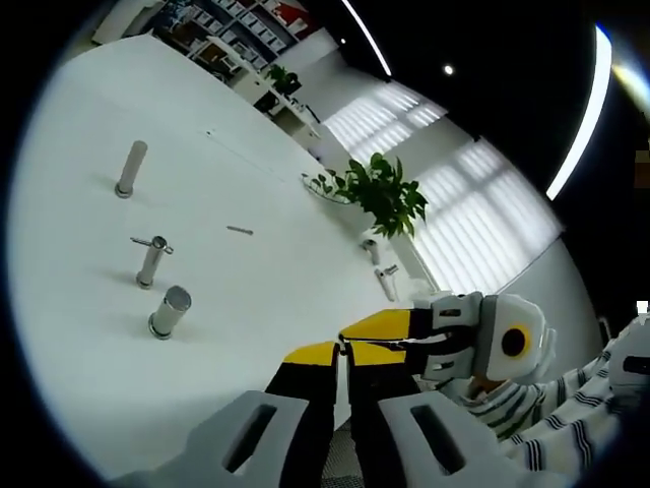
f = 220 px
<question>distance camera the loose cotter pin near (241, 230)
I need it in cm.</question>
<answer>31.6cm</answer>
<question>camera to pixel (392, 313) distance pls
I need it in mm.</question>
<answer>140mm</answer>
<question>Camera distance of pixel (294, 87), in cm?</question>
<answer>280.0cm</answer>
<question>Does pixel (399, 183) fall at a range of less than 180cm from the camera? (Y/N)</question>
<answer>Y</answer>
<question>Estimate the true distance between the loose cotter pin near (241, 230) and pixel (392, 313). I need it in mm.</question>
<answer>270mm</answer>
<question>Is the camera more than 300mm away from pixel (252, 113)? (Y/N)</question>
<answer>Y</answer>
